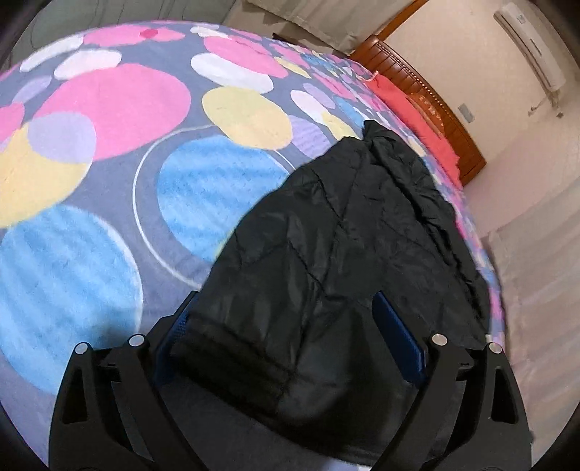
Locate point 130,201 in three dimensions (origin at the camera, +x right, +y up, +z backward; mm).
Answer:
(-89, 19, -99)

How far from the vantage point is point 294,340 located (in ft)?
0.34

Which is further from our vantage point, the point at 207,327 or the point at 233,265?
the point at 233,265

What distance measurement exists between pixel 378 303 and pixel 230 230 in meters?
0.09

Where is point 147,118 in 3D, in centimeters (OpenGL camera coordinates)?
(-10.9, 8.8, -12.6)

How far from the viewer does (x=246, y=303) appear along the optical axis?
0.10m

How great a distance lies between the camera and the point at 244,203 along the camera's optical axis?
0.15 m

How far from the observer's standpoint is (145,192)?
10.6 cm

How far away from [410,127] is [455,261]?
3.822 feet

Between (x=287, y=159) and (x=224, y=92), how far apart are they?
4.24 inches

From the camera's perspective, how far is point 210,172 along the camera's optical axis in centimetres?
14.0

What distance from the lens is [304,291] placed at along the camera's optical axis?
4.79 inches

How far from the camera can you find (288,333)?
4.02 inches

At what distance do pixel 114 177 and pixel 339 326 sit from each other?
16.0 cm

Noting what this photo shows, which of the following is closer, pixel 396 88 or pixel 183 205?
pixel 183 205

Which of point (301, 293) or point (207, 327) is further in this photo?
point (301, 293)

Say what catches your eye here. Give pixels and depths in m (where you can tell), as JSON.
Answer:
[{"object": "wooden headboard", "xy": [428, 98]}, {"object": "black puffer jacket", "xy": [326, 254], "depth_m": 0.145}, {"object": "red pillow", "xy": [417, 120], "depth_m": 1.097}, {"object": "patterned blanket", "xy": [109, 145], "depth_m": 0.100}]

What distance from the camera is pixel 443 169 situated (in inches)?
44.43
